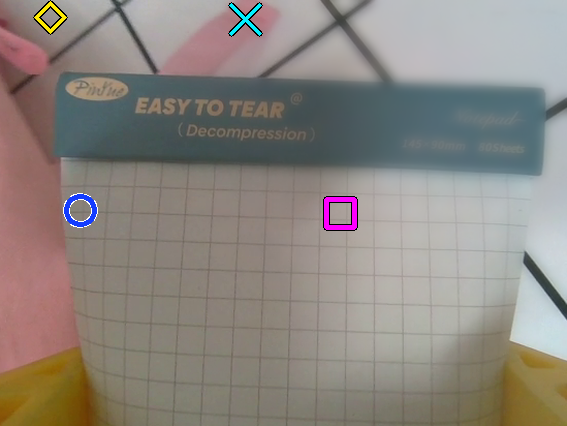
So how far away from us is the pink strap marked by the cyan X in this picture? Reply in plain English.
About 22.9 cm.

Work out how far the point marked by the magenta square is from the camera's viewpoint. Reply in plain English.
7.3 cm.

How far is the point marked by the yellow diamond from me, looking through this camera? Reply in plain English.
About 26.6 cm from the camera.

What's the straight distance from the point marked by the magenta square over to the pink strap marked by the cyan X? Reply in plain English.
Around 19.3 cm, point to point.

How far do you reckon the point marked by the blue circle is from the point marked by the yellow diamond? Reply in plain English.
It's about 25.7 cm.

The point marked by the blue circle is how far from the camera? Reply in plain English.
Looks like 7.6 cm.

